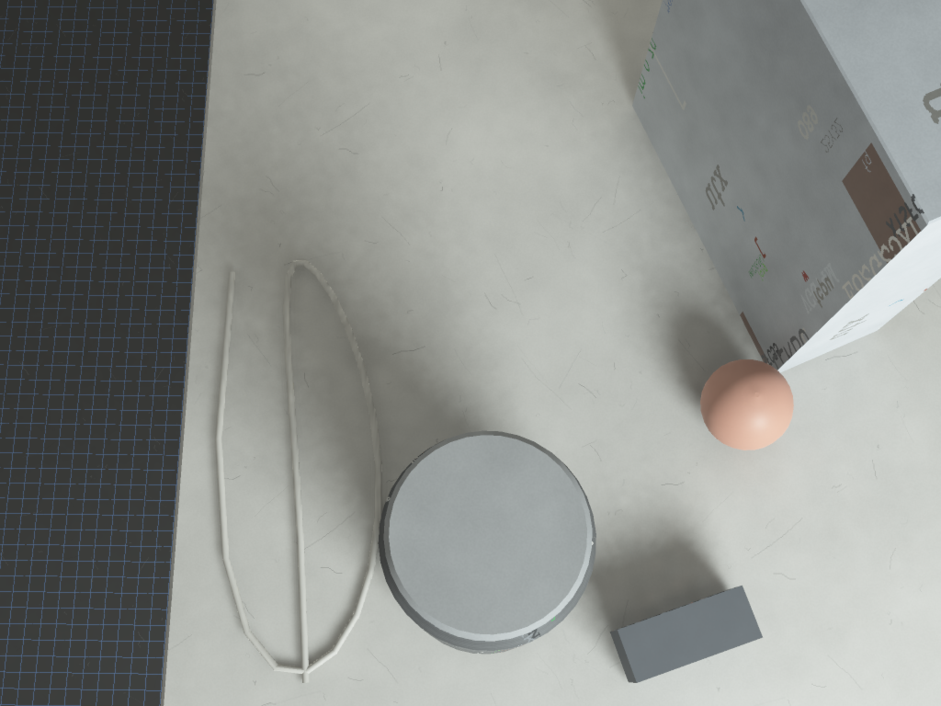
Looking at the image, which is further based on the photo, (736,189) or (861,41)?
(736,189)

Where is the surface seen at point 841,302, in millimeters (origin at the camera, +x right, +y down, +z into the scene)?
(147, -20, 476)

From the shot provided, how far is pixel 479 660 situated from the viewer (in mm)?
557

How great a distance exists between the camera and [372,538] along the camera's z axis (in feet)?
1.865

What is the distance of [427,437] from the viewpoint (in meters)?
0.584

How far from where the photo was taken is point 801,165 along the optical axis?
1.508 feet

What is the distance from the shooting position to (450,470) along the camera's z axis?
437mm

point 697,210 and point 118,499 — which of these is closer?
point 697,210

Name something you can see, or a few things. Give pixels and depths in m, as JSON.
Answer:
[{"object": "block", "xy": [685, 634], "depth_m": 0.531}]

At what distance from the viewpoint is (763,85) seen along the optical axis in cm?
46.4

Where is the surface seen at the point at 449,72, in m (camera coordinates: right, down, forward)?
(-0.011, -0.148, 0.633)

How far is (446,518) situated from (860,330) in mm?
246

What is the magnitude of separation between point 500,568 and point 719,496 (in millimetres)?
183

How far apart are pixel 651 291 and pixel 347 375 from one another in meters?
0.157

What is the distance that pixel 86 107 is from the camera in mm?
1436

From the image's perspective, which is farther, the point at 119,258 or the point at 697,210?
the point at 119,258

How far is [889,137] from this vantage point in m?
0.395

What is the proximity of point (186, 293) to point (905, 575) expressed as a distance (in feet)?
3.227
